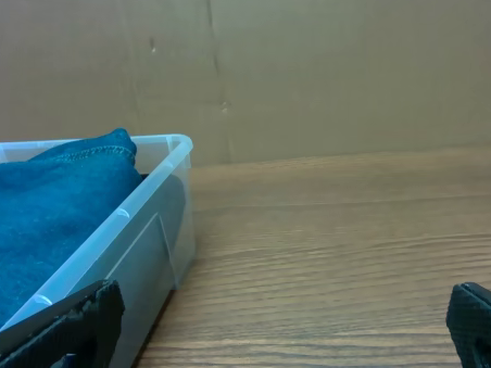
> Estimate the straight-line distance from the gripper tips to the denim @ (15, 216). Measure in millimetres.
Around 247 millimeters to the denim @ (15, 216).
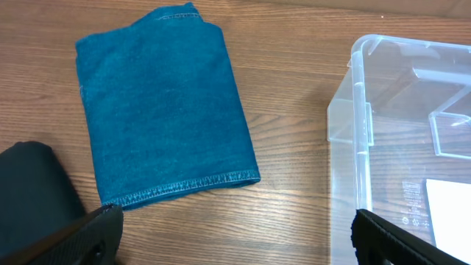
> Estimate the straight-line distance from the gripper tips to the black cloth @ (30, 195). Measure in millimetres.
Around 344 millimeters to the black cloth @ (30, 195).
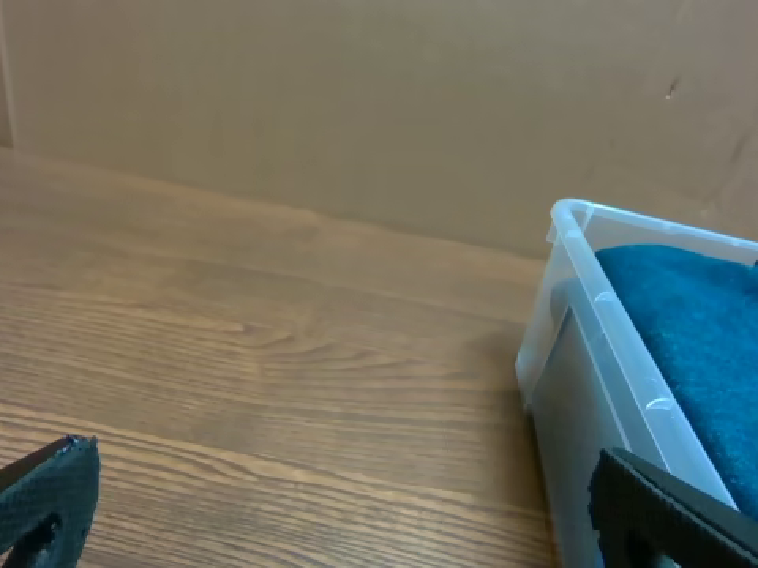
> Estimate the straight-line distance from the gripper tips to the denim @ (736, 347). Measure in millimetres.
Around 260 millimeters to the denim @ (736, 347).
